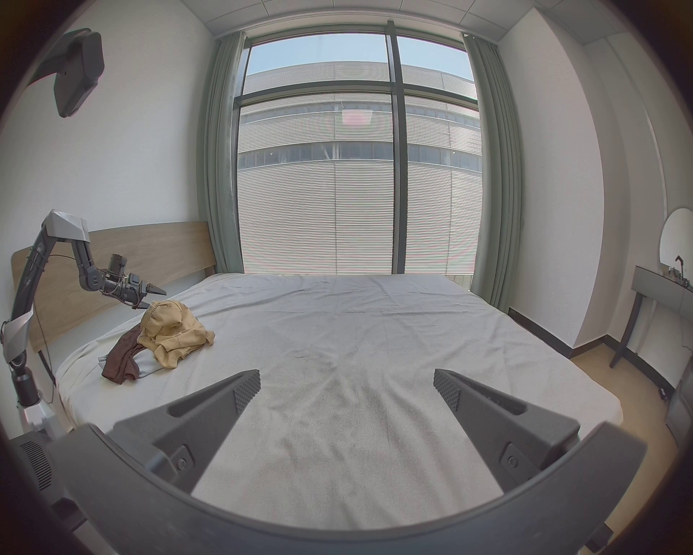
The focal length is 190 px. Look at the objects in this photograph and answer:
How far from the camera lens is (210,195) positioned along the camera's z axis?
127.9 cm

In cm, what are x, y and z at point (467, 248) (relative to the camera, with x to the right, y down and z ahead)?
(105.3, -25.8, 144.5)

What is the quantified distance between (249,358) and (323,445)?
0.362 m

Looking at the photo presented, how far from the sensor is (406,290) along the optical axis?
3.575 ft

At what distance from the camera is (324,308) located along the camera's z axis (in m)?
0.875

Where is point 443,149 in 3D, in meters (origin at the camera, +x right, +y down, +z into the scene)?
(0.811, -1.071, 1.269)

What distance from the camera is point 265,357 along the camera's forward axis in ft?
1.742

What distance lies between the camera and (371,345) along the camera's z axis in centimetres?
59.0

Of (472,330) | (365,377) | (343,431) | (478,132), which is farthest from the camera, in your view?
(478,132)

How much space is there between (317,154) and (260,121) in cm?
67.0

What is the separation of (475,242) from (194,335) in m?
1.950

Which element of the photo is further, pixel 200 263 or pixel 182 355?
pixel 200 263

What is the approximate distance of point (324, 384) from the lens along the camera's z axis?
435mm

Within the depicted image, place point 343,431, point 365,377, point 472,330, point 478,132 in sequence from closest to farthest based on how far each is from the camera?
point 343,431 < point 365,377 < point 472,330 < point 478,132

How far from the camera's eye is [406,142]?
4.036 ft

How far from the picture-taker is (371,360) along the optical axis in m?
0.518

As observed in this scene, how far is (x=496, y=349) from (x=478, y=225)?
1303 millimetres

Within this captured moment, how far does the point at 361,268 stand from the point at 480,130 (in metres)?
1.714

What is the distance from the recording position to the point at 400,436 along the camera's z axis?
0.285m

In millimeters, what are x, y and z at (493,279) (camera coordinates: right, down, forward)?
(1256, 14, 1346)

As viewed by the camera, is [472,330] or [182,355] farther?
[472,330]

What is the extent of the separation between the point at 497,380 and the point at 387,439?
33.8 centimetres
